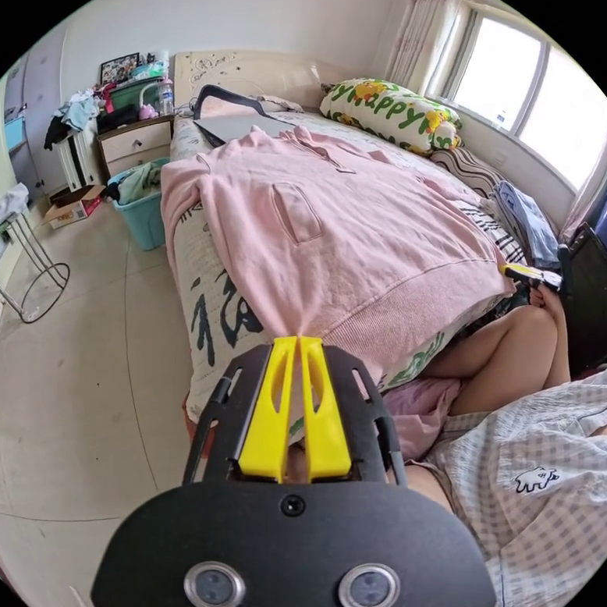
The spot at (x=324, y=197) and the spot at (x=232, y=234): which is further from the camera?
It's the spot at (x=324, y=197).
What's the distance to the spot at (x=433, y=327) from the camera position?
Somewhere near 236mm.
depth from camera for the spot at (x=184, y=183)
Roughly 385mm from the viewpoint.
